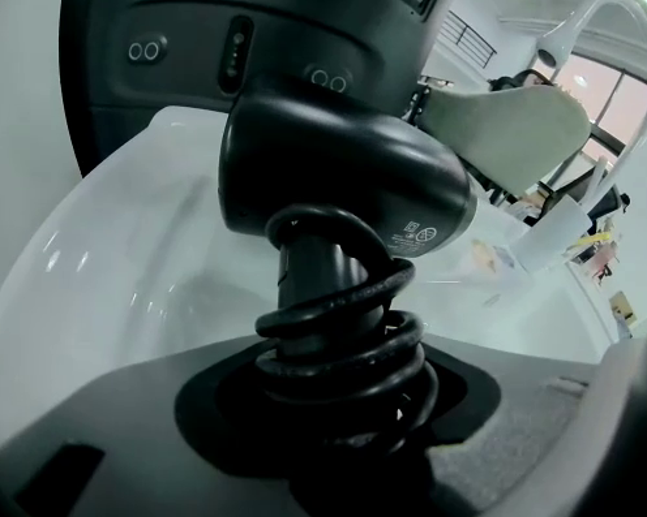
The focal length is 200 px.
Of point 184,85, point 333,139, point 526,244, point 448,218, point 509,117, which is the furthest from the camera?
point 509,117

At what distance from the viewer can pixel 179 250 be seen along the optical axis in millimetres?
80

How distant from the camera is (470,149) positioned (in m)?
0.334

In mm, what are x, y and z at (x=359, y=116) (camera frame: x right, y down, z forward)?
(13, -56, 64)

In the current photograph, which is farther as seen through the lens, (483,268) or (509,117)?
(509,117)

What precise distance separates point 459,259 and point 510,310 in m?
0.097

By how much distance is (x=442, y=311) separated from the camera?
0.130 meters

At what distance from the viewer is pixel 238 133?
5.9cm

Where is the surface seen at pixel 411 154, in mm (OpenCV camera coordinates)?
(36, -43, 69)

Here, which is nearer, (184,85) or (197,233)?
(197,233)

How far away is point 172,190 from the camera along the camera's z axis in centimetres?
8.9

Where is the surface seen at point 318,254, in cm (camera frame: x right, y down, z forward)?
(-0.2, -0.1, 7.5)

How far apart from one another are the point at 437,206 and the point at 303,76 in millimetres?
230

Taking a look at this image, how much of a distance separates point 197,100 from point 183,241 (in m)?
0.224

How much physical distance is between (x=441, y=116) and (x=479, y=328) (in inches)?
18.59

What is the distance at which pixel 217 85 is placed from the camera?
0.545ft

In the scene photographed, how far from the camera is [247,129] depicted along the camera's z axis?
0.059 meters

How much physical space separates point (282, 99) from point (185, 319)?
0.302ft

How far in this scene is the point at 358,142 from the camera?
0.213 ft

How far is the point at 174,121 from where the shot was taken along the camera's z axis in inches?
4.16

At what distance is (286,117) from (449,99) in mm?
503

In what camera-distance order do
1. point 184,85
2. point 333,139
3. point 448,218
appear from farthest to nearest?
point 184,85 → point 448,218 → point 333,139

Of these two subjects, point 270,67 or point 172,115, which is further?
point 270,67
